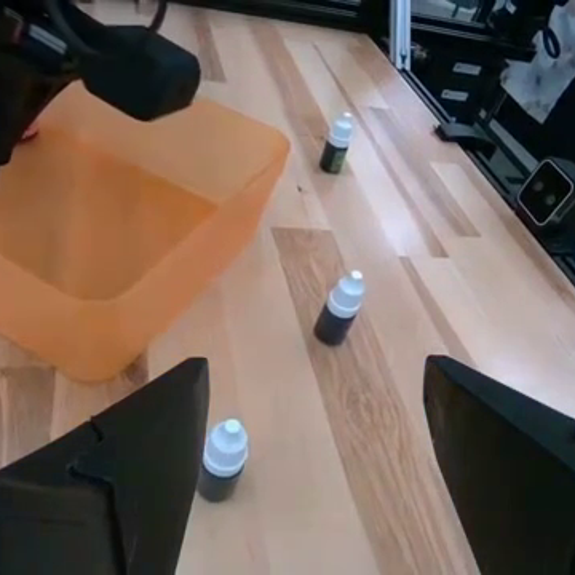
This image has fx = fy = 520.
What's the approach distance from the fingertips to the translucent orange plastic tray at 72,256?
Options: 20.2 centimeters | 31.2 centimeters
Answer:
20.2 centimeters
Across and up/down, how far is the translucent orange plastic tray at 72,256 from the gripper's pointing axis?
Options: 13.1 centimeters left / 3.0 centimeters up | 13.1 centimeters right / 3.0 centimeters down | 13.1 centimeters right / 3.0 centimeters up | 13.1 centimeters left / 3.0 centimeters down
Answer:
13.1 centimeters left / 3.0 centimeters down
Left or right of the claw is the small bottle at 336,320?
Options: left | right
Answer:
right
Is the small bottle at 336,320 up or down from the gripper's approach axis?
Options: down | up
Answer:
down
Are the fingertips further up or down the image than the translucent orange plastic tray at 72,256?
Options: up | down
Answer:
down
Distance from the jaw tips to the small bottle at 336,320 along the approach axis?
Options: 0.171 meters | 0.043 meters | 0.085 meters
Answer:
0.171 meters
